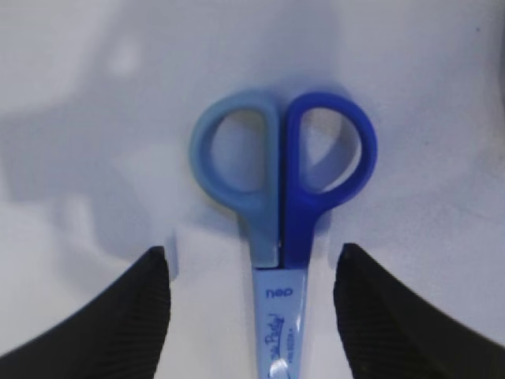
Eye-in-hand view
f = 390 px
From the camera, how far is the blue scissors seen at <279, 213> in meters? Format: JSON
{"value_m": 0.119}
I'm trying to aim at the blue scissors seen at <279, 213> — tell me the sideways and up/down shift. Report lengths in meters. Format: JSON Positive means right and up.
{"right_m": 0.009, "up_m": 0.013}
